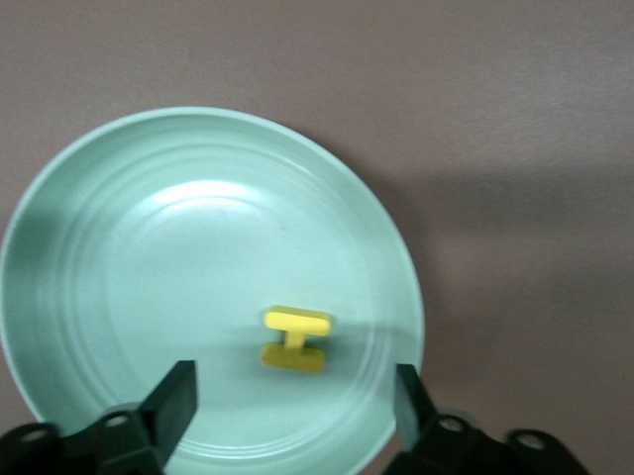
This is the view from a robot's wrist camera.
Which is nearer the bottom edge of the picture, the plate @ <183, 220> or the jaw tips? the jaw tips
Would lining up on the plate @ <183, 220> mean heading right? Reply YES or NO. NO
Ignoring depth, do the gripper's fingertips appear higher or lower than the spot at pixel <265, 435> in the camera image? higher
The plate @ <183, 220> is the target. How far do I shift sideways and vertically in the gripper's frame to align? left: 5.8 cm and up: 7.0 cm
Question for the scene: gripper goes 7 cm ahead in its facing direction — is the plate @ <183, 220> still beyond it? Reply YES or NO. NO
